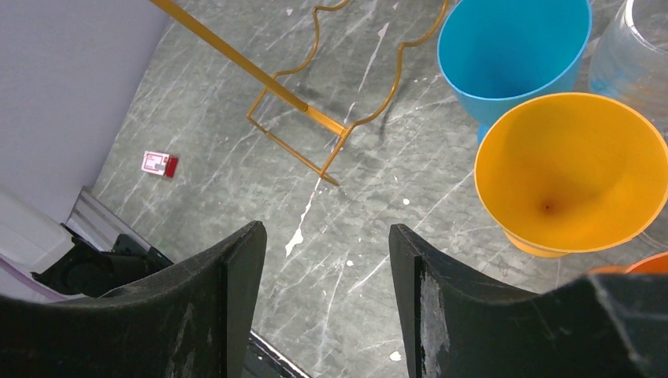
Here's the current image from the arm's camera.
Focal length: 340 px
In which horizontal direction must the blue cup at column 511, row 41 be translated to be centred in the frame? left
Based on this photo, does the yellow cup at column 571, row 159 appear left of the end effector? Answer yes or no. no
Will the fingertips stop short of the blue cup at column 511, row 41 if the gripper is pushed forward 7 centimetres? Answer yes or no. yes
Along the gripper's pointing axis, does a displacement of 5 centimetres leave the fingertips short of the plane level with the yellow cup at column 571, row 159? Answer yes or no. yes
